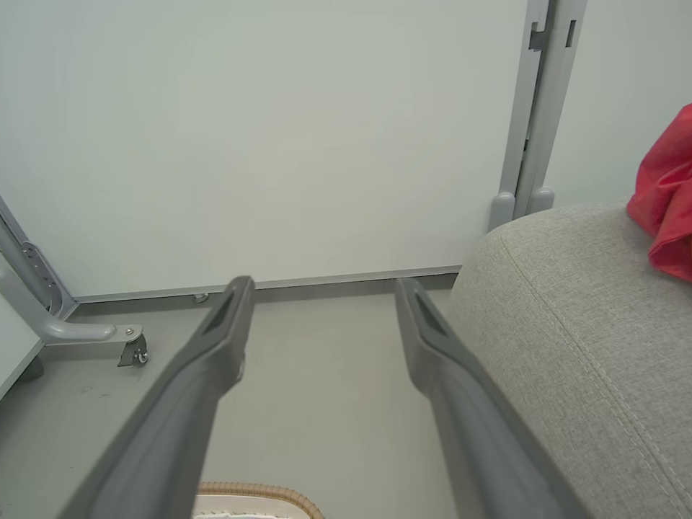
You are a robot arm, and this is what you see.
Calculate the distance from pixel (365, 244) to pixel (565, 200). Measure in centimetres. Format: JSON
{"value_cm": 37.2}

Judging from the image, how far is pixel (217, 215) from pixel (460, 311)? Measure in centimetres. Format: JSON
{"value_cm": 47.8}

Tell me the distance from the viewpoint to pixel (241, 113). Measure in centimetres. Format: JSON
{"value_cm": 56.6}

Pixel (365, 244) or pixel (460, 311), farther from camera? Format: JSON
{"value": "pixel (365, 244)"}

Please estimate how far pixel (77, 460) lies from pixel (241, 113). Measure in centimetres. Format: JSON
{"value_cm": 64.4}

